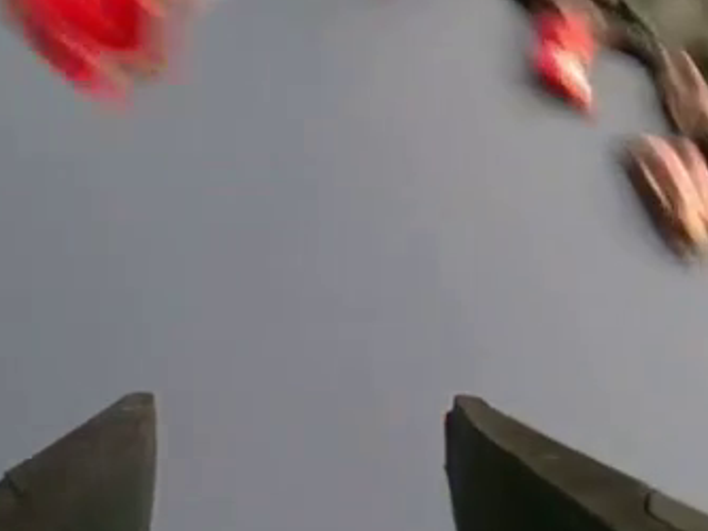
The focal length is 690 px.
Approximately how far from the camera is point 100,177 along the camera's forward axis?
0.781 feet

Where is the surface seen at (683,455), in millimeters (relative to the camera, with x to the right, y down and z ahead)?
(168, 99, 382)

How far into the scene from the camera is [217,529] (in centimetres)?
19.7

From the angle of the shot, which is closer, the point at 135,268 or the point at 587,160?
the point at 135,268

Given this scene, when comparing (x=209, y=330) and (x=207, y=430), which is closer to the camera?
(x=207, y=430)

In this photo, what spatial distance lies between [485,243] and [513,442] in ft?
0.948

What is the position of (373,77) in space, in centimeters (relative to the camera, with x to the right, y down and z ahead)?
(0.8, -10.4, 39.3)

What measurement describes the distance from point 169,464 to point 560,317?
0.243 meters

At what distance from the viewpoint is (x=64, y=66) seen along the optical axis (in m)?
0.254

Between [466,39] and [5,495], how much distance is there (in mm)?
479

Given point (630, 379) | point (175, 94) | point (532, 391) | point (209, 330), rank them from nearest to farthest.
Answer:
point (209, 330)
point (175, 94)
point (532, 391)
point (630, 379)

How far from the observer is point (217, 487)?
8.05 inches

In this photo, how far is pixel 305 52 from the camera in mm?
364

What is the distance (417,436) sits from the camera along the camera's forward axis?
270 millimetres

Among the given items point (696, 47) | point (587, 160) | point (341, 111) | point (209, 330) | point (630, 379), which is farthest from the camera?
point (696, 47)

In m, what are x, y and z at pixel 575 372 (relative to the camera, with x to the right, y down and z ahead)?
(0.107, 0.054, 0.361)

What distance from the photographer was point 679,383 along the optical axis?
0.421 m

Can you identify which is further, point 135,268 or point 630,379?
point 630,379

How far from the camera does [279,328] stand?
254 mm

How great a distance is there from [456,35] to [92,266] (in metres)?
0.349

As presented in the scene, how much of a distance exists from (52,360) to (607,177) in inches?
16.70

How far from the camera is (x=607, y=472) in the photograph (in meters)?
0.083
